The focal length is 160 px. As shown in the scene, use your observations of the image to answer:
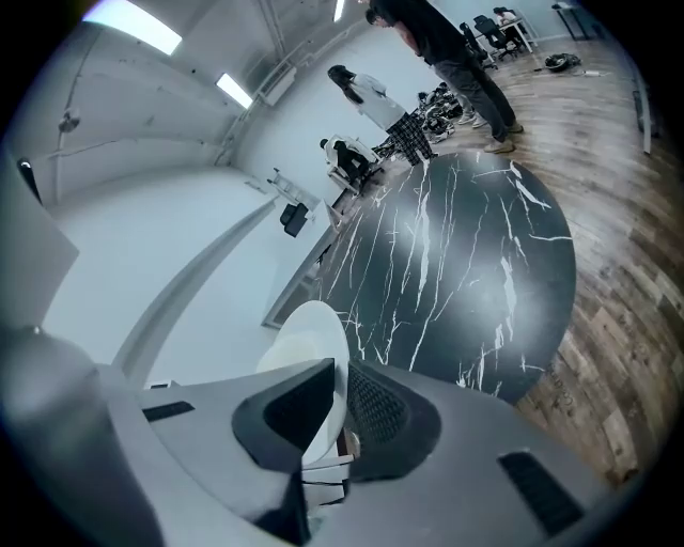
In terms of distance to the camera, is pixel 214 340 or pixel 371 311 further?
pixel 214 340

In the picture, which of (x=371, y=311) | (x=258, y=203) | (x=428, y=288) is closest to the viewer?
(x=428, y=288)

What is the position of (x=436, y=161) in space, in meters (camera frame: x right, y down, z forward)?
(0.291, -0.358, 0.397)

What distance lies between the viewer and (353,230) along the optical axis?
25.89 inches

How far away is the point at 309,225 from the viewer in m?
1.42

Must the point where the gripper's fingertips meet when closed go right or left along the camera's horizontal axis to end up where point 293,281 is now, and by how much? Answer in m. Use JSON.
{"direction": "left", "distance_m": 0.318}

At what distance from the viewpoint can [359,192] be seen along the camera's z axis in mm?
3160

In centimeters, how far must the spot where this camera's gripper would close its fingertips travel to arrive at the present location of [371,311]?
26.1

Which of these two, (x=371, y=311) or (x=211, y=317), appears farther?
(x=211, y=317)

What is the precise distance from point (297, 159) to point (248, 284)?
3.59 metres

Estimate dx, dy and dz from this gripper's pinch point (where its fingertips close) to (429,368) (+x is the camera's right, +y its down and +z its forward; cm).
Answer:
(13.2, 7.9, 9.3)

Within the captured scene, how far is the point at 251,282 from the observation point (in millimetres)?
1505

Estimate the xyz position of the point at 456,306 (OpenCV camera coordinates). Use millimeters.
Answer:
(170, 43, 210)

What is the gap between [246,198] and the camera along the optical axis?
8.344 ft

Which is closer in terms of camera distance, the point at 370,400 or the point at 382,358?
the point at 370,400

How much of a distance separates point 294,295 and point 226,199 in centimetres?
193.0

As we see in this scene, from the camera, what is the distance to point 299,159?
3434 millimetres

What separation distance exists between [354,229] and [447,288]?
0.49 meters

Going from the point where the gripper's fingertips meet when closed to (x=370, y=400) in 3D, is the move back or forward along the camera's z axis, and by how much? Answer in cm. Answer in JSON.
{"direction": "back", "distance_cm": 3.1}

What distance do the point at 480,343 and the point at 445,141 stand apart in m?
2.59

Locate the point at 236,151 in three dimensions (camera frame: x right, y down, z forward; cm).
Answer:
(-270.8, -322.2, 306.8)

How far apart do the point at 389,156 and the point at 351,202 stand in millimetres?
1324

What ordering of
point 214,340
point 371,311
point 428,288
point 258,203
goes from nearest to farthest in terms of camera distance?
1. point 428,288
2. point 371,311
3. point 214,340
4. point 258,203

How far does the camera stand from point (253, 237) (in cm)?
203.8

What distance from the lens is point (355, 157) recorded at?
2.44m

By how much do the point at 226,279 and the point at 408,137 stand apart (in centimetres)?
248.5

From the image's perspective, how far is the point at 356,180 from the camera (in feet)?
10.03
